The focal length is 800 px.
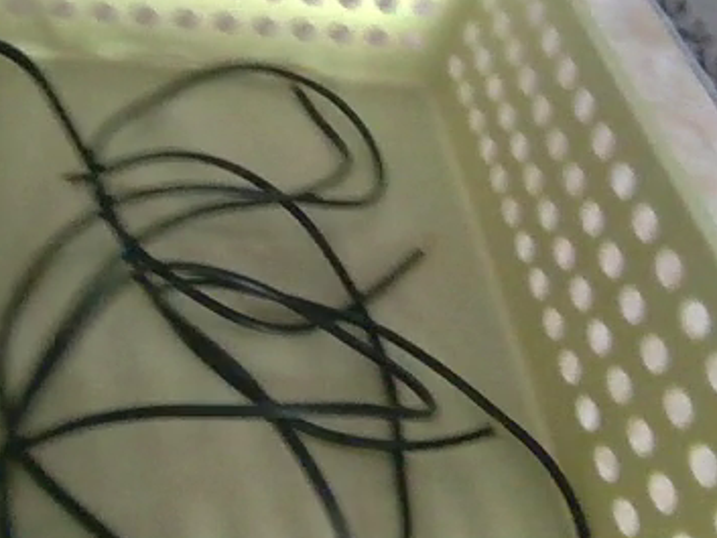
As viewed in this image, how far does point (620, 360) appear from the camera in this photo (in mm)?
213

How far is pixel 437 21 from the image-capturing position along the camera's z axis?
1.015 feet

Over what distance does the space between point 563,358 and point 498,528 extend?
5.3 cm

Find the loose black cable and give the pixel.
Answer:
[216,384]

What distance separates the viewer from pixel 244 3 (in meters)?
0.29

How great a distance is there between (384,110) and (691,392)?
0.17m

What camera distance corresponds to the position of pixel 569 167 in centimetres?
23.9

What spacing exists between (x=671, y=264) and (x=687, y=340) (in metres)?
0.02

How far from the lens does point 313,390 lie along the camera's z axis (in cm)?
22.9

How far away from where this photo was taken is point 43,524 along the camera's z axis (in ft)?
0.61

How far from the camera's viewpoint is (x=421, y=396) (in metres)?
0.23

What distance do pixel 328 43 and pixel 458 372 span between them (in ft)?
0.46

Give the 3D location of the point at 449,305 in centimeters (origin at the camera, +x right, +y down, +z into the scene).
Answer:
(2.9, 1.2, 26.2)

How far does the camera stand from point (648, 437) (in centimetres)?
20.2

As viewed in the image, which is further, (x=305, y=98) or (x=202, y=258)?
(x=305, y=98)

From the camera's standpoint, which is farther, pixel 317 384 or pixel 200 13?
pixel 200 13

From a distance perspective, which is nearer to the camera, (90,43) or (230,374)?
(230,374)

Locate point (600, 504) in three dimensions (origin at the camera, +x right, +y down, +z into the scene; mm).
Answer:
(64, 63, 216)
